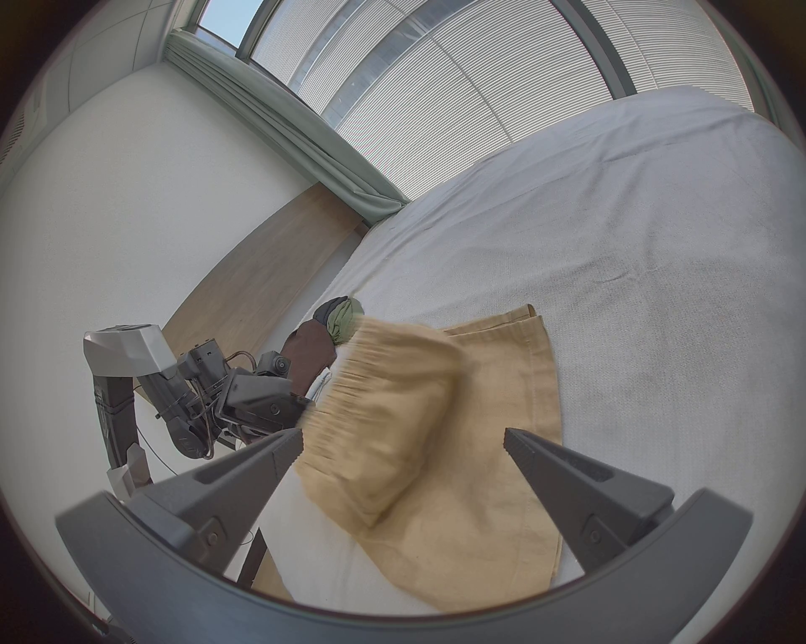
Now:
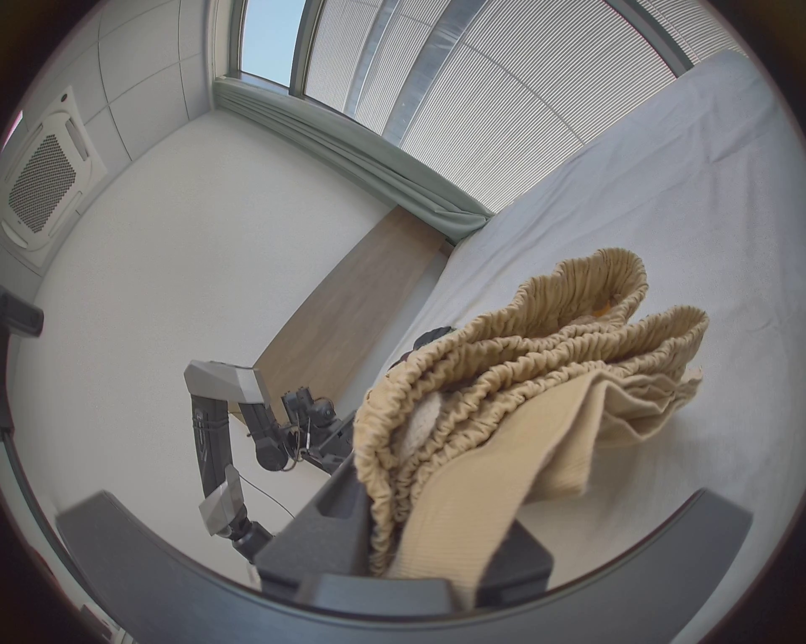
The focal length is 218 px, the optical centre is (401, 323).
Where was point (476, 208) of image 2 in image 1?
[394, 193]
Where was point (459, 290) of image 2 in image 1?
[362, 266]
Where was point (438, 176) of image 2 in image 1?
[361, 158]
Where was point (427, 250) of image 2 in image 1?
[343, 228]
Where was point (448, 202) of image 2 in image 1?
[368, 184]
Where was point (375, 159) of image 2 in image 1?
[304, 133]
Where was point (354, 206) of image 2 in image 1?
[275, 177]
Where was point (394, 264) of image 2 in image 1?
[307, 239]
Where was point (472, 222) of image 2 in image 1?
[388, 207]
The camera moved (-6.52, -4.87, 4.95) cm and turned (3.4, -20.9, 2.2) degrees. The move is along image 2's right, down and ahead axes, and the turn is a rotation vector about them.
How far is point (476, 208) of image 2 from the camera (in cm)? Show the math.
Same point in image 1: (394, 193)
Lens distortion: too large to triangulate
Depth ≈ 111.8 cm
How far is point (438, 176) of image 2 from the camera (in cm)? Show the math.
Same point in image 1: (361, 158)
Lens distortion: too large to triangulate
Depth ≈ 105.8 cm
